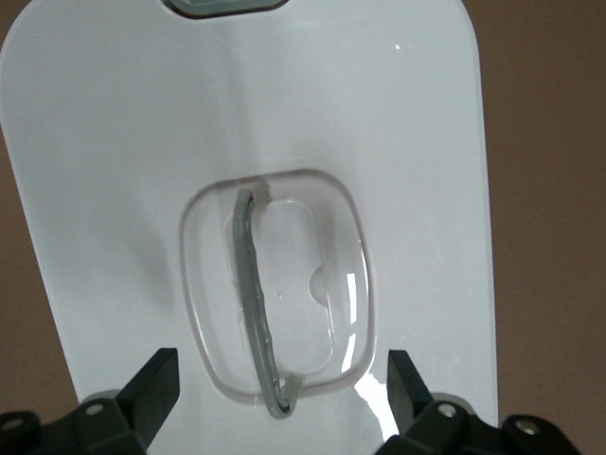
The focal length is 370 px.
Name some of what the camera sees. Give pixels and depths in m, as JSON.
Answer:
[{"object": "grey handle bar", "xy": [258, 303], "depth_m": 0.191}]

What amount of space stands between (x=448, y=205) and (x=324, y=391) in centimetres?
12.2

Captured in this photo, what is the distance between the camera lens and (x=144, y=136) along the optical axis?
0.174 m

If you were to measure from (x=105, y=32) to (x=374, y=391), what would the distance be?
22.5cm

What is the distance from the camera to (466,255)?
196 mm

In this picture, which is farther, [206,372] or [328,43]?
[206,372]

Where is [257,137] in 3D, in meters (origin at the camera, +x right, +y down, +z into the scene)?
(-0.024, -0.045, 0.178)

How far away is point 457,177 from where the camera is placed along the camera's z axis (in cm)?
18.8

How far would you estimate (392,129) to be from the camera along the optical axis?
181 mm

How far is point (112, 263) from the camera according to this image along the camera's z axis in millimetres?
184

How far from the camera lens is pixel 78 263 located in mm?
183

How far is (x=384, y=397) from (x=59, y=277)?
0.185 m

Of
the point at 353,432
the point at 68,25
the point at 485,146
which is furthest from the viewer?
the point at 353,432

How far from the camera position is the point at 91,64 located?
0.544 feet

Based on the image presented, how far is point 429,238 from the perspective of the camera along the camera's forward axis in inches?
7.59

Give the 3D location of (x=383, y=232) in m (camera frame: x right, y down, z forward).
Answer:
(0.040, 0.001, 0.191)

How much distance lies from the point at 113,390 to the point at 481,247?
21.2 cm

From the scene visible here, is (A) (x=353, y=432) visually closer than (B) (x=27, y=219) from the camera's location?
No
